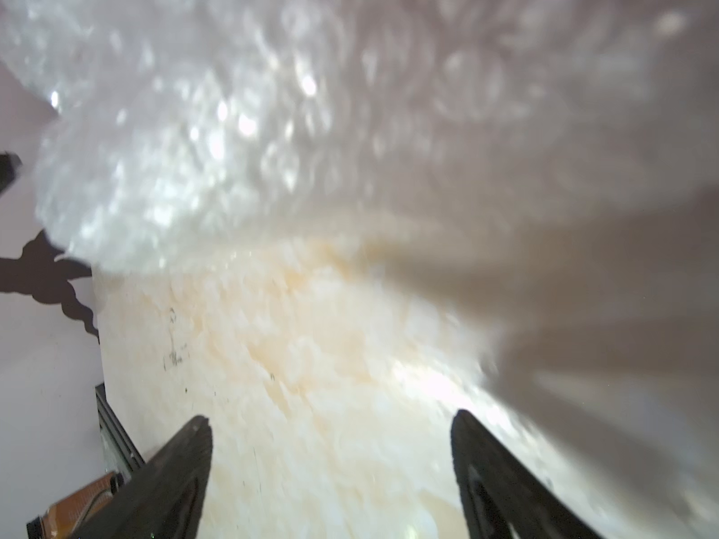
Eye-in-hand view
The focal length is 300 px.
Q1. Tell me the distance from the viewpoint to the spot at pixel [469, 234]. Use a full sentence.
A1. The camera is separated from the spot at pixel [469, 234] by 10.8 centimetres.

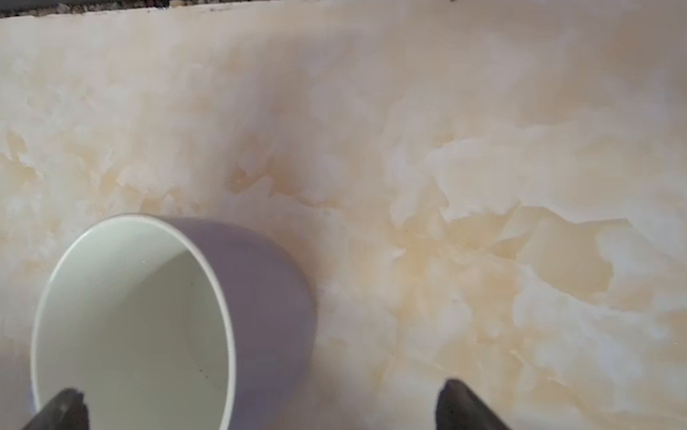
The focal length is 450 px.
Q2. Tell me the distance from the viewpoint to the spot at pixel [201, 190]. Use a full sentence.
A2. The camera is separated from the spot at pixel [201, 190] by 24.0 centimetres.

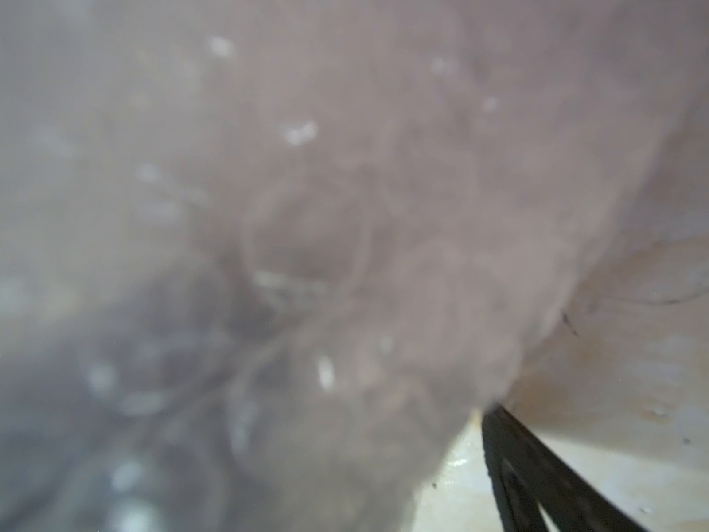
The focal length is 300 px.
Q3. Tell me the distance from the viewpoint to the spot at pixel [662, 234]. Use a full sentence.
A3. The camera is separated from the spot at pixel [662, 234] by 7.0 centimetres.

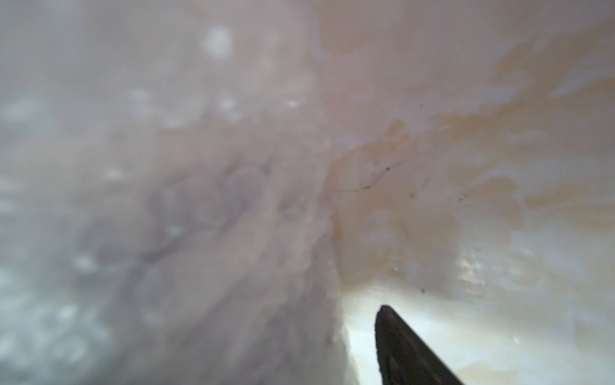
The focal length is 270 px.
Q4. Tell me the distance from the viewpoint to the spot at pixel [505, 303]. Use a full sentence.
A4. The camera is separated from the spot at pixel [505, 303] by 11.1 centimetres.

